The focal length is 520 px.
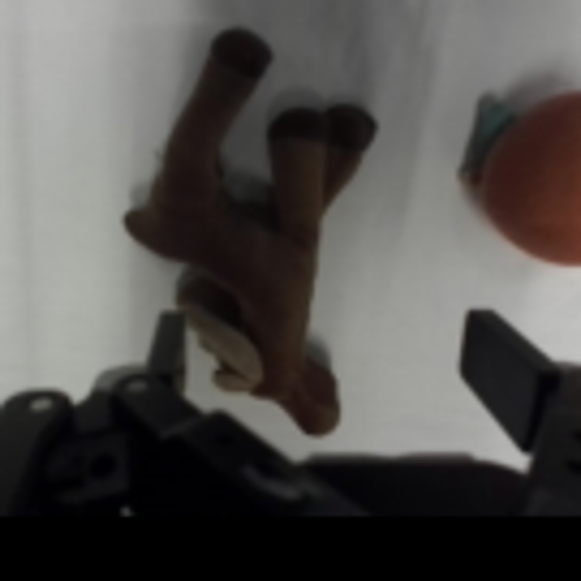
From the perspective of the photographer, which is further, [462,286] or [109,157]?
[462,286]

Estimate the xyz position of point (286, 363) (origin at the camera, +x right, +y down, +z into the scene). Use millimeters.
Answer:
(-3, 43, 314)

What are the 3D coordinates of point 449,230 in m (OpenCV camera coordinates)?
(0.100, -0.039, 0.342)

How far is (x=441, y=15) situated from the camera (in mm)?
289

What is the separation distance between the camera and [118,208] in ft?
1.030

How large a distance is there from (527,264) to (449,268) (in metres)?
0.050

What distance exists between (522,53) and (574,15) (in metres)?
0.032

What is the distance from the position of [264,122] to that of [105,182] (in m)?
0.104

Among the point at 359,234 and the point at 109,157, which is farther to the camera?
the point at 359,234

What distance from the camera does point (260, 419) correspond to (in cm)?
38.2

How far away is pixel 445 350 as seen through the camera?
377 millimetres

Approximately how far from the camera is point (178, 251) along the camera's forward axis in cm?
29.6

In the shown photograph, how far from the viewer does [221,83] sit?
26.4cm

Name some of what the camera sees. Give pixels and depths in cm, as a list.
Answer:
- fruit [578,174]: 25.8 cm
- deer [247,243]: 28.4 cm

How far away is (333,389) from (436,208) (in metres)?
0.136

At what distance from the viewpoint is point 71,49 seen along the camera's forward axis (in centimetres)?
27.5

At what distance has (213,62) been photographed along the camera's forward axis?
0.263m
